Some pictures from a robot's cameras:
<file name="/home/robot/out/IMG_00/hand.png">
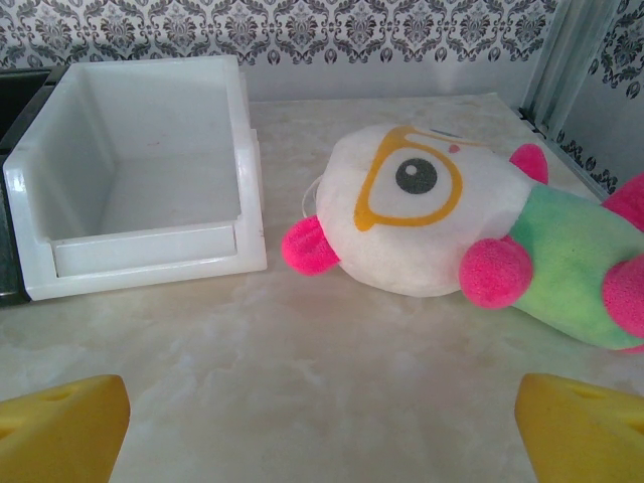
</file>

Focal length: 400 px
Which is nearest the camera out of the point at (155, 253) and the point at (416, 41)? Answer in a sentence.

The point at (155, 253) is in front.

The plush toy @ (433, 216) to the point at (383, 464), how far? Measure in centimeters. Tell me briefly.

Around 11.3 cm.

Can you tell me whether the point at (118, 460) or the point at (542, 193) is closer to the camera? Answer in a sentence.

That's the point at (118, 460).

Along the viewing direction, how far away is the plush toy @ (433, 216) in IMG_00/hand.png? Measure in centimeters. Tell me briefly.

Roughly 18.7 cm from the viewpoint.

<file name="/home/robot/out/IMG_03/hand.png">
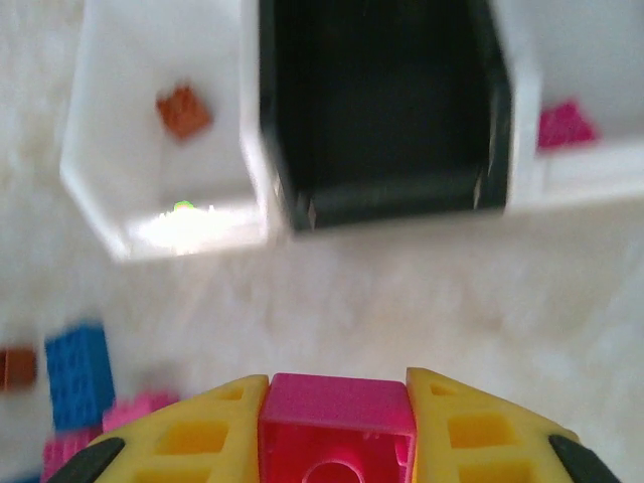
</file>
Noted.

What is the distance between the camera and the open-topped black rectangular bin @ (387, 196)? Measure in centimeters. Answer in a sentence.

It's 21.6 cm away.

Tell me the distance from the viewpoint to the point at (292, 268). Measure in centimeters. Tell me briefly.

Looks like 26.1 cm.

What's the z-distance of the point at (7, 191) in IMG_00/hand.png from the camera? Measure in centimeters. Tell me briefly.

Estimated at 19.1 cm.

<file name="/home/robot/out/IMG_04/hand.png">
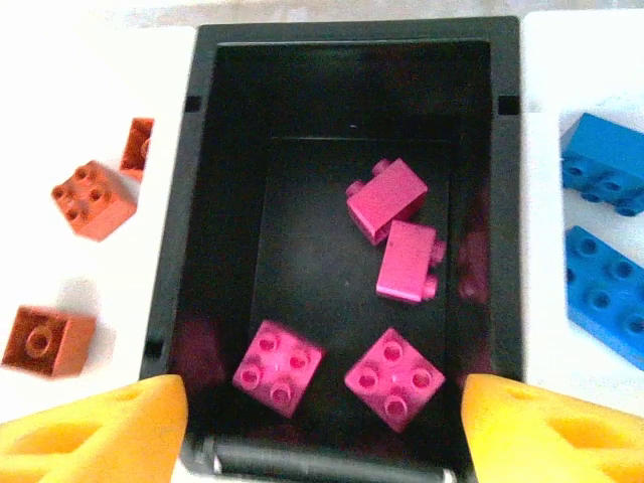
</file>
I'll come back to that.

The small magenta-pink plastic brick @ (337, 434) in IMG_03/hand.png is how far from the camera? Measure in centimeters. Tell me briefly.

Maybe 7.3 cm.

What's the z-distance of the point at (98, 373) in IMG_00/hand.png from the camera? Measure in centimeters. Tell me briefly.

Roughly 19.8 cm.

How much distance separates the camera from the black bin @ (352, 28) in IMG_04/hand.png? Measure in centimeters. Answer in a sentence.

It's roughly 14.5 cm from the lens.

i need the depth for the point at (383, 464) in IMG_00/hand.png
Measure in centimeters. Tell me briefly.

Estimated at 17.0 cm.

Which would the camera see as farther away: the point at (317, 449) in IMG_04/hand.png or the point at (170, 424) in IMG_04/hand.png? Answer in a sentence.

The more distant is the point at (317, 449) in IMG_04/hand.png.

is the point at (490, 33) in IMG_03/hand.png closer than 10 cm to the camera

Nope

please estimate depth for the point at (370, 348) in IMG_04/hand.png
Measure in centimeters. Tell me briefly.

About 18.1 cm from the camera.

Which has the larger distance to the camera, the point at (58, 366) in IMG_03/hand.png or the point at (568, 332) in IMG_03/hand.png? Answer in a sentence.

I'd go with the point at (58, 366) in IMG_03/hand.png.

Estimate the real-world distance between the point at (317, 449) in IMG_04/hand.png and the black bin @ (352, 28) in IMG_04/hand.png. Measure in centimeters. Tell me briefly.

Roughly 16.0 cm in a straight line.

